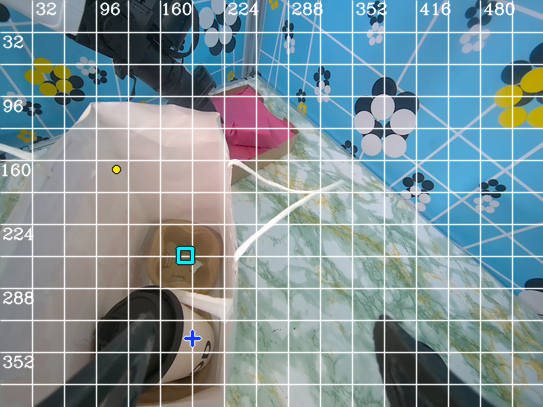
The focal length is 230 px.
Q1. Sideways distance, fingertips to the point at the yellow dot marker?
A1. Left 0.158 metres

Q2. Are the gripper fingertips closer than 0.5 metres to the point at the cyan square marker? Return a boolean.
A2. True

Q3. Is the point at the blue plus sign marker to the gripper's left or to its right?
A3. Left

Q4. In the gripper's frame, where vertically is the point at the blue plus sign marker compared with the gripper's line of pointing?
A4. Down 0.156 metres

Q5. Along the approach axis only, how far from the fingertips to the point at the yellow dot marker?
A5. 0.175 metres

